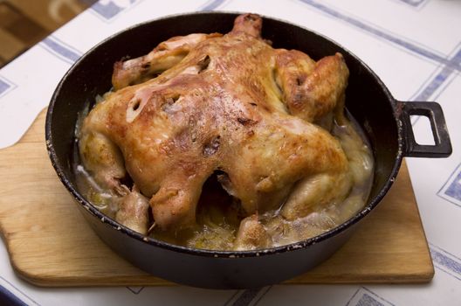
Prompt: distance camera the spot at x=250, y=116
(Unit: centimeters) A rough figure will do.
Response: 63 cm.

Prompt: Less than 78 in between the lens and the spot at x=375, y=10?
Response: Yes.

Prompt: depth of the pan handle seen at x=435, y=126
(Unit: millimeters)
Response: 675 mm.

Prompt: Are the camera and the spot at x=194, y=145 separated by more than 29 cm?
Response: Yes.

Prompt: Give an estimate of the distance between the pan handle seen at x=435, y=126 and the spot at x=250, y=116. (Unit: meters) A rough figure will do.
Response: 0.16 m.

